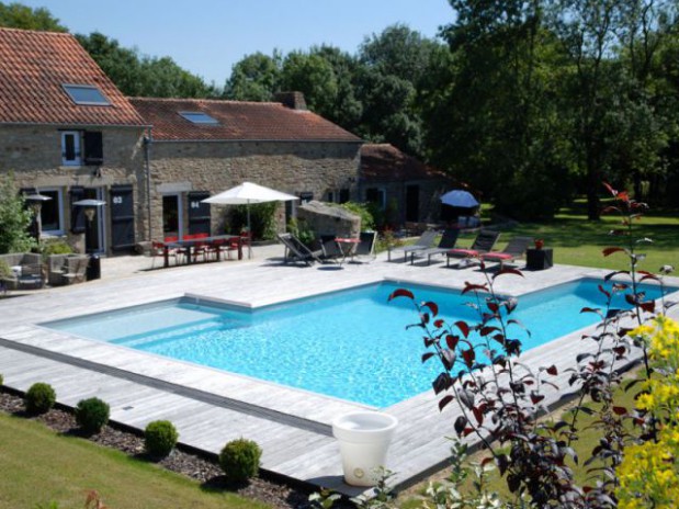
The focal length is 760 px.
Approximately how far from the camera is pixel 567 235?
30.7 m

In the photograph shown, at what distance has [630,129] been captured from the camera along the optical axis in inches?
1341

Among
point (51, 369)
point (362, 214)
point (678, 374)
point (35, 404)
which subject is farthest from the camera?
point (362, 214)

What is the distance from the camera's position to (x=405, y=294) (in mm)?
4254

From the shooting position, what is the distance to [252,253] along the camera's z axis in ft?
80.2

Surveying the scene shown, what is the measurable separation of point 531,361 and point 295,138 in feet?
59.9

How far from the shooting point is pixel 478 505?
12.4ft

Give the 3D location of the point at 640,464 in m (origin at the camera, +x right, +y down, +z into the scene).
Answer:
(1.19, 0.83, 3.02)

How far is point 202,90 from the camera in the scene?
206ft

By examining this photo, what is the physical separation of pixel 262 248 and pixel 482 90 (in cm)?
1492

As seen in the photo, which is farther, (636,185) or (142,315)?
(636,185)

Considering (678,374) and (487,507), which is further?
(487,507)

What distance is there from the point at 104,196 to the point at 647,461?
21.7 m

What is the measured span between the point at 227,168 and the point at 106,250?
5.33 m

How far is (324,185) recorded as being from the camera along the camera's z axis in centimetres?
3001

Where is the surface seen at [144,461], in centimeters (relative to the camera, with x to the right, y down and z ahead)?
(-205, 217, 800)

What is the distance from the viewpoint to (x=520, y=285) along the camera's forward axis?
1892cm

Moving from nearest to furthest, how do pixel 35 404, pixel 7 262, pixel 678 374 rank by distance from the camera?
pixel 678 374 < pixel 35 404 < pixel 7 262

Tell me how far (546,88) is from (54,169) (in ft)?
77.3

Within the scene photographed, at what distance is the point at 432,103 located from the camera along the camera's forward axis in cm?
3774

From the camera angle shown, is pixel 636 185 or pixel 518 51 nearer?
pixel 518 51

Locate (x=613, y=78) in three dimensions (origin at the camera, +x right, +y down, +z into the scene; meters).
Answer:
(12.40, -7.96, 34.45)

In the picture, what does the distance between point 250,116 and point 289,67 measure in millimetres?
34235
